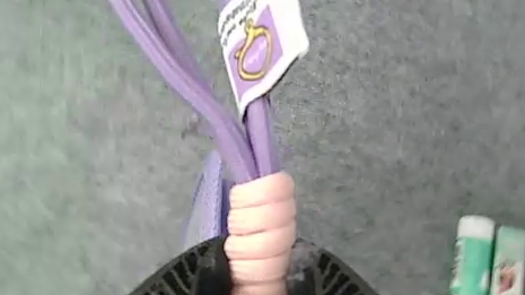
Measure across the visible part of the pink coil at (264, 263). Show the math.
Physical span: about 1.4 cm
Edge pixels: (229, 260), (287, 265)
Span in pixels = sqrt((287 - 229)^2 + (265 - 260)^2) = 58 px
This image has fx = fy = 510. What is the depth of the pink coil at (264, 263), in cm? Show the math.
Depth = focal length * physical span / span in pixels = 510 * 1.4 / 58 = 12.3 cm
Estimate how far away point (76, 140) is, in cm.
35.6
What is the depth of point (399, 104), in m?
0.332
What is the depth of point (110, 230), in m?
0.344
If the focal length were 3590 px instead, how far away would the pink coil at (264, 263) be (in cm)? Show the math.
Depth = focal length * physical span / span in pixels = 3590 * 1.4 / 58 = 86.7 cm
